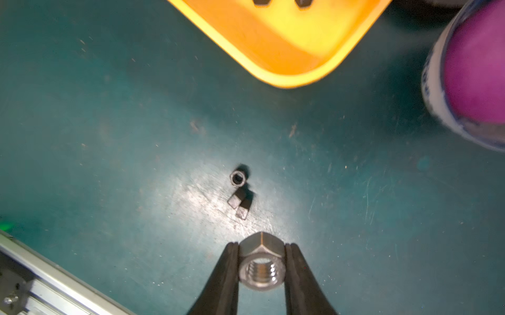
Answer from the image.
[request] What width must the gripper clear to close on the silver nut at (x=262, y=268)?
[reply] about 2.1 centimetres
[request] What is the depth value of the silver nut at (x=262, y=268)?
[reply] about 9.1 centimetres
